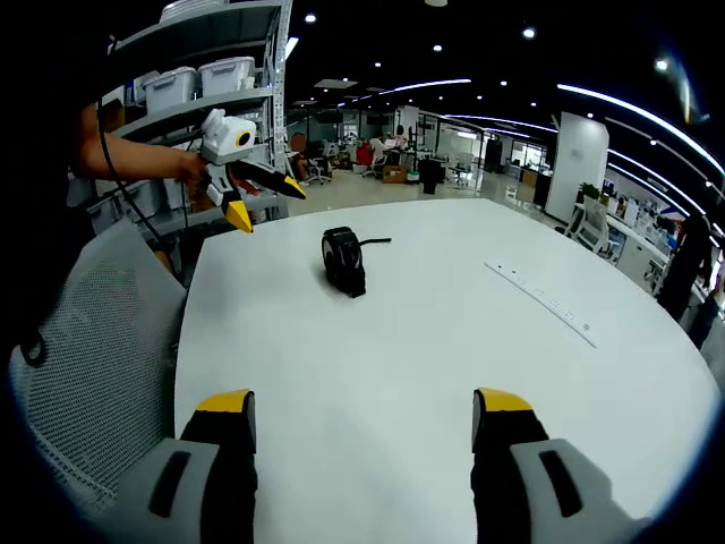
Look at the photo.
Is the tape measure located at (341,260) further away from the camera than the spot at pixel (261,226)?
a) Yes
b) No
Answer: b)
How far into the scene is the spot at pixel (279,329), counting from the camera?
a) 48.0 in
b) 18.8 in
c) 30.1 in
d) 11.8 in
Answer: d)
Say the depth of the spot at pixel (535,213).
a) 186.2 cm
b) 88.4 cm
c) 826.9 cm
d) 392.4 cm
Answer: d)
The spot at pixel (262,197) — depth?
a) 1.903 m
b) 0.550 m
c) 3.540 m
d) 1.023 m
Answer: d)
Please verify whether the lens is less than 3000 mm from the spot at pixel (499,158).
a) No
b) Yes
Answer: a)
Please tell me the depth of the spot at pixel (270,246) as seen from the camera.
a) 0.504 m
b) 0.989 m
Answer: a)
